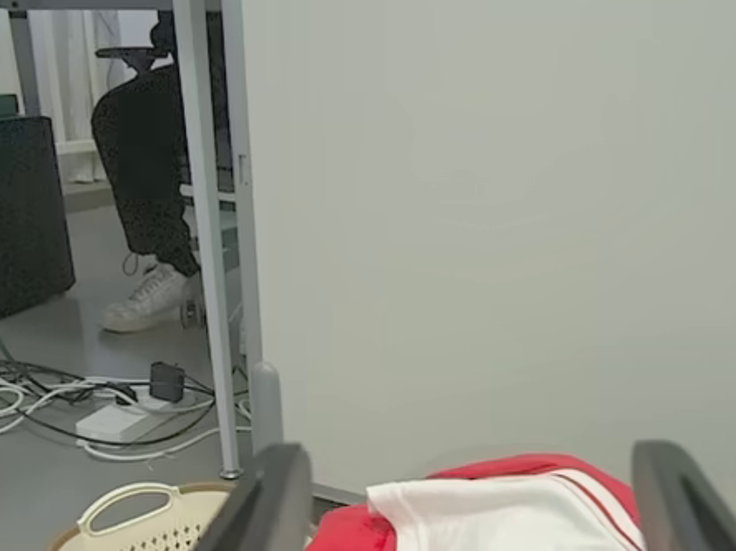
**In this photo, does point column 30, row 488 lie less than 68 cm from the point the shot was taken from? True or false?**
False.

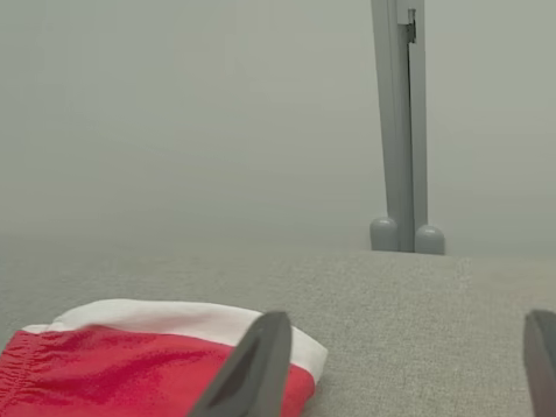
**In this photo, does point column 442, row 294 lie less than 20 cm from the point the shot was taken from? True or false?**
False.

